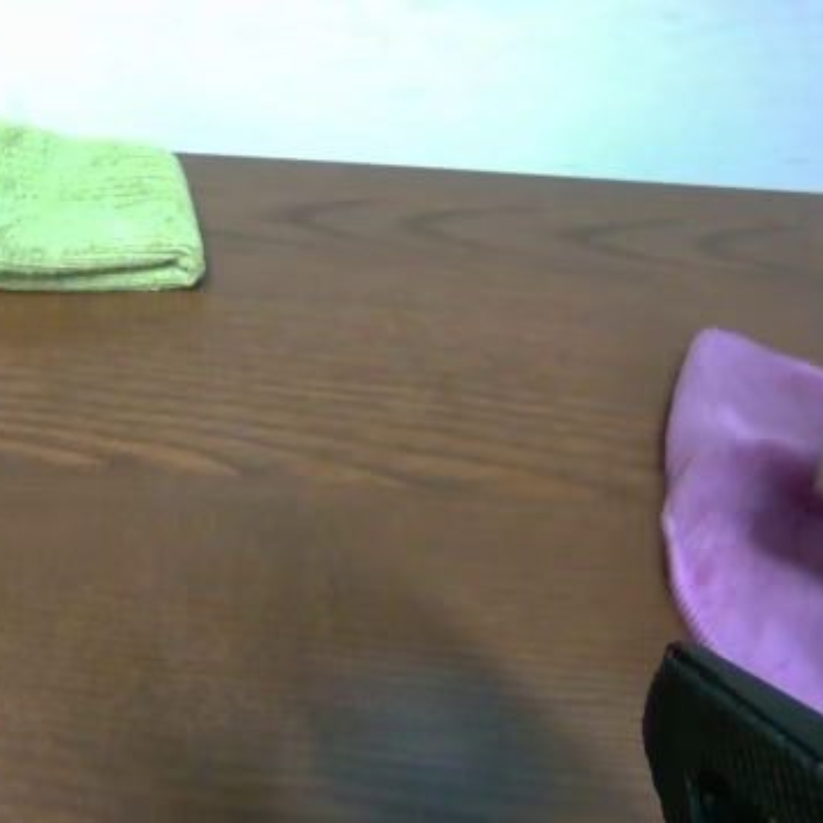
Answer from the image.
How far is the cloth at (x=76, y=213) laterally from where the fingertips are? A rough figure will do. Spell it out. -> left five inches
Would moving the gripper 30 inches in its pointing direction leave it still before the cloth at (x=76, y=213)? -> no
